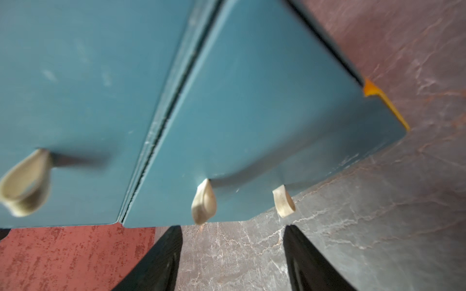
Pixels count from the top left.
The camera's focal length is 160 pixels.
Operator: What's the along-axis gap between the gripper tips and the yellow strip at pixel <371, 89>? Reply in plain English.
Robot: The forward offset of the yellow strip at pixel <371, 89> from the gripper's fingertips along the approach axis is 0.3 in.
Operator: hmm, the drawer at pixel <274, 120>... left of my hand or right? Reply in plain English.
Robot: Relative to my fingers, the drawer at pixel <274, 120> is on my right.
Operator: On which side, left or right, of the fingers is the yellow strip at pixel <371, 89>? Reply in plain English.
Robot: The side of the gripper that the yellow strip at pixel <371, 89> is on is the right.
